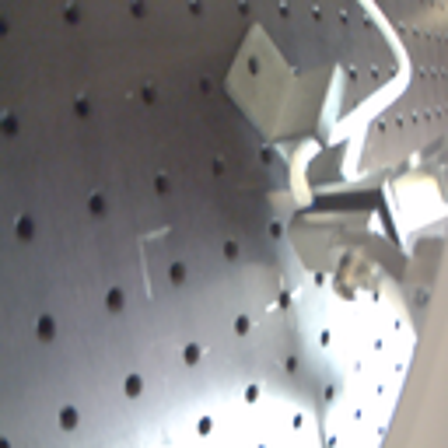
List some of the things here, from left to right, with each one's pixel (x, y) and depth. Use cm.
1. metal angle bracket: [281, 103]; 15.6 cm
2. white bent tube: [306, 152]; 13.9 cm
3. white bent tube: [362, 117]; 15.0 cm

